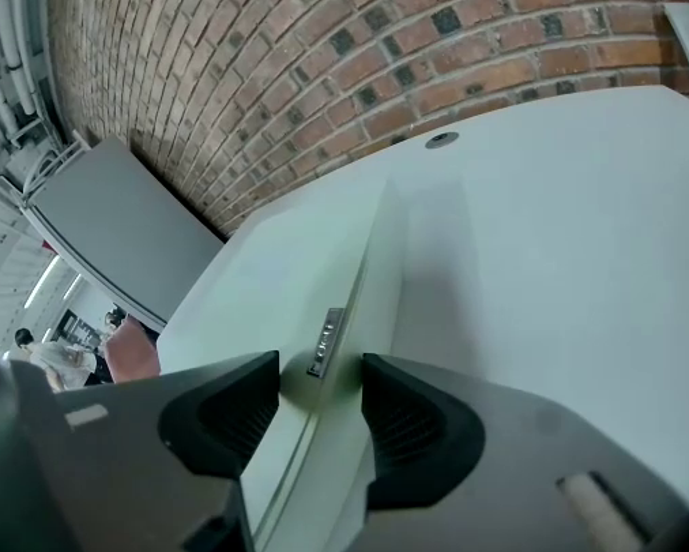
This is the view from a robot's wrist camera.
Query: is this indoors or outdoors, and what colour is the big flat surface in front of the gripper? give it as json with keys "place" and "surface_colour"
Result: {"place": "indoors", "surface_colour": "white"}
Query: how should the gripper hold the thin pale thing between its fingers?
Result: squeeze gently from both sides
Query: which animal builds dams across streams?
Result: a beaver
Query: what is distance of the surface at (x=192, y=93) to the camera
Tell me briefly.
Result: 0.376 meters or so.
Query: How far is the surface at (x=277, y=213) from me, looking through this camera? Tell me briefly.
Result: Roughly 0.548 meters from the viewpoint.
Query: Where along the depth axis is the small metal fitting at (x=327, y=344), counting from the camera? Answer in a sentence.
Result: Its depth is about 0.106 meters.
Query: The surface at (x=292, y=100) — depth? Answer in a sentence.
Result: I'd estimate 0.370 meters.
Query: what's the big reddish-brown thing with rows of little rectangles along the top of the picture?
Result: a brick wall
